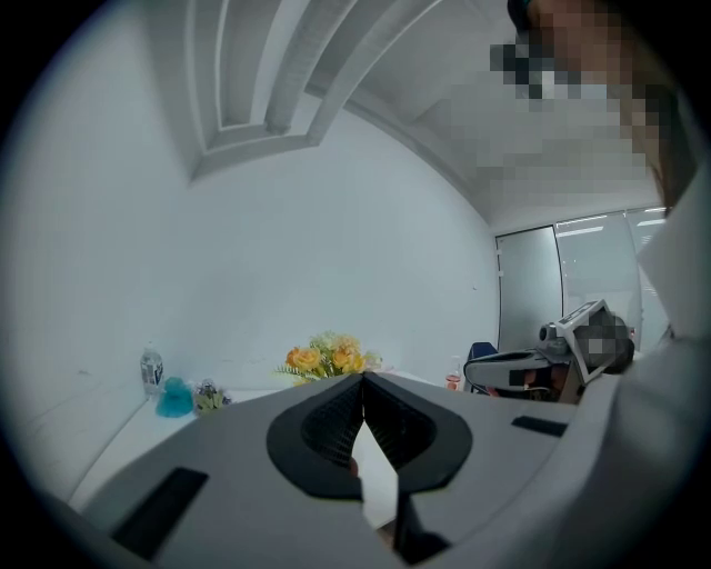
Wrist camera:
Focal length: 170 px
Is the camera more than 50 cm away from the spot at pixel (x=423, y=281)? yes
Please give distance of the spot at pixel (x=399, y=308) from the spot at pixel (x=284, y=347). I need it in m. 0.665 m
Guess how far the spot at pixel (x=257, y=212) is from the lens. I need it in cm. 61.9 cm
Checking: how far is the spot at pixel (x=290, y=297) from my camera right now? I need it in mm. 678 mm
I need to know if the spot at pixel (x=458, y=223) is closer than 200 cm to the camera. yes
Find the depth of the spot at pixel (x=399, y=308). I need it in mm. 994 mm
